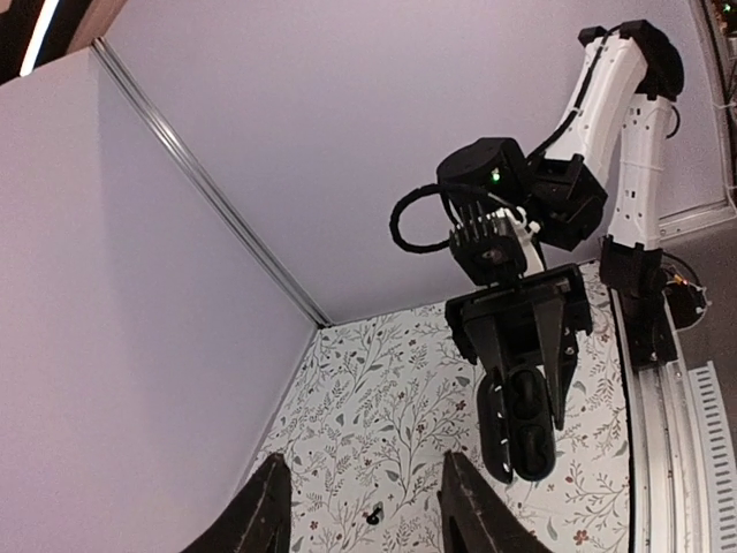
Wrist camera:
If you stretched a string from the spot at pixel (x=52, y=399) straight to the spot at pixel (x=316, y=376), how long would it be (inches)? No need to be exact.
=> 22
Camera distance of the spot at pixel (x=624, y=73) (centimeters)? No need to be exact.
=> 32
